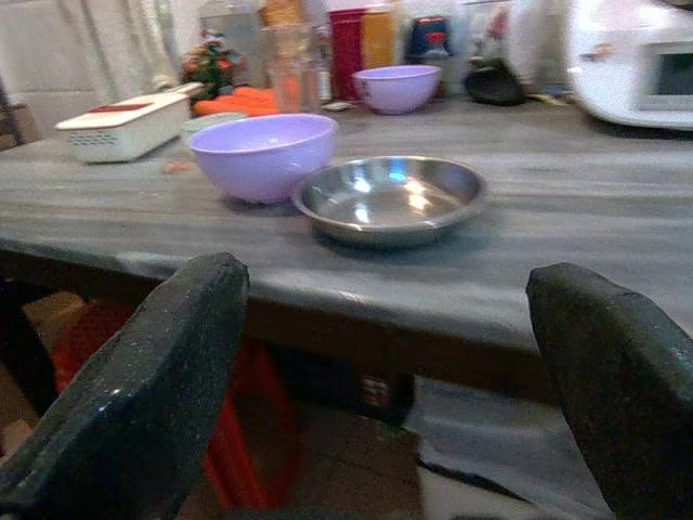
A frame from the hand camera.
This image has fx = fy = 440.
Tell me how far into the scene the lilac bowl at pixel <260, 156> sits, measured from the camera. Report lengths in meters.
0.358 m
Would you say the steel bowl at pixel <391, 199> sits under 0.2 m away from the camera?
no
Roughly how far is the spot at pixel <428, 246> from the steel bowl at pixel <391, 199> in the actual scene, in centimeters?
8.2 cm
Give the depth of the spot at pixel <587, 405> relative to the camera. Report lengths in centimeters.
7.8 cm
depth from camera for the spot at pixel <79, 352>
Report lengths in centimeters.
65.1 cm
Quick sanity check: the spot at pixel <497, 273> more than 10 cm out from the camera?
yes
